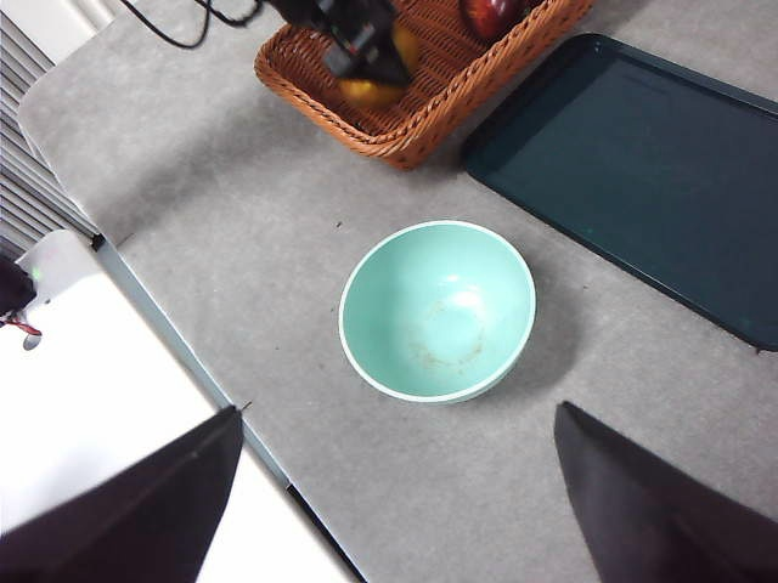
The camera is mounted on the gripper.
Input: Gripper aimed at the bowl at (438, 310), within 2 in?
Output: no
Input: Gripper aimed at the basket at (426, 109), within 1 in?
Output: no
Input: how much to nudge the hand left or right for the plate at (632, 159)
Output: 16.8 cm right
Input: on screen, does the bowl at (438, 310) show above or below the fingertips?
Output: above
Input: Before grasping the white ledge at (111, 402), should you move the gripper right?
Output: no
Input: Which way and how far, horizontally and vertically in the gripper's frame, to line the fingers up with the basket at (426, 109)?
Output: 1.9 cm right / 5.0 cm up
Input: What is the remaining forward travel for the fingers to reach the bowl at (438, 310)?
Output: approx. 25.0 cm
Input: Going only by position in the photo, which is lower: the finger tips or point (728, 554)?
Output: point (728, 554)
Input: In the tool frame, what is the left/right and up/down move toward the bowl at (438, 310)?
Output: 2.7 cm right / 8.1 cm down
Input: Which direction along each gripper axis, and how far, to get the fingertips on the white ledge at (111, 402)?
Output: 22.3 cm left / 16.4 cm down / 26.2 cm forward
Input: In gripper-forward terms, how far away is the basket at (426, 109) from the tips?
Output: approx. 30.8 cm
